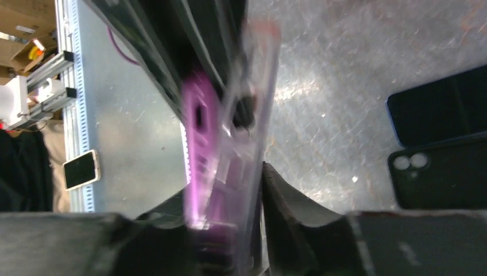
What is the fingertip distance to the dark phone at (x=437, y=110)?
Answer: Roughly 27.3 cm.
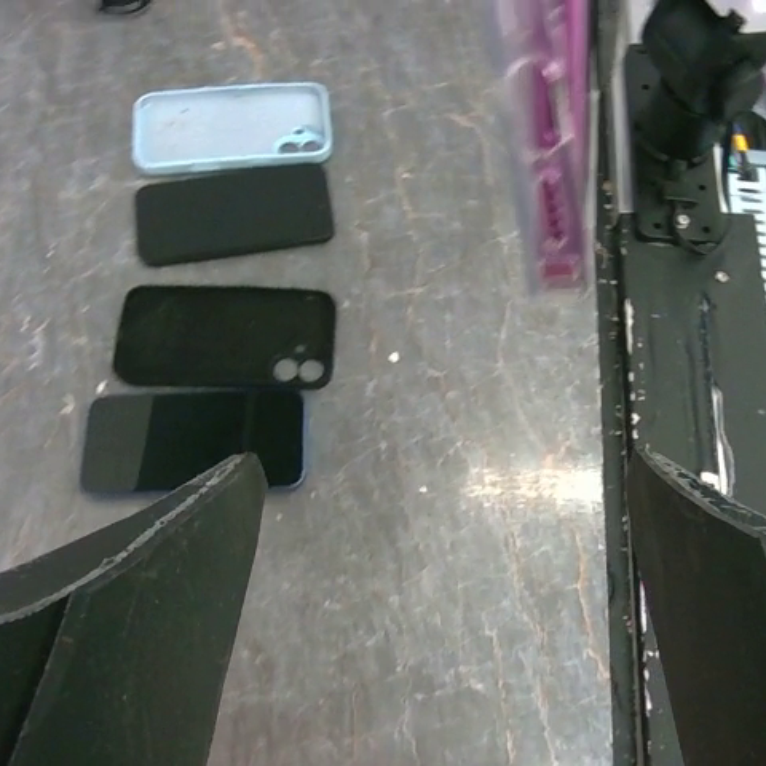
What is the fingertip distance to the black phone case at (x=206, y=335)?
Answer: Roughly 38.7 cm.
